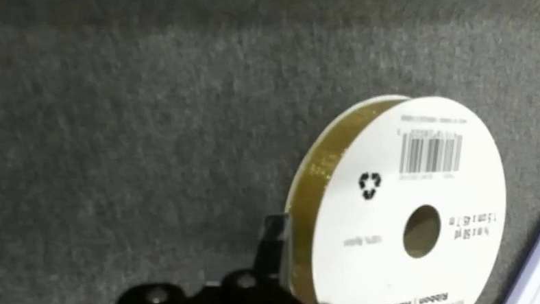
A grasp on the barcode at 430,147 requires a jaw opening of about 16 mm.
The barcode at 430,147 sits 184 mm from the camera.
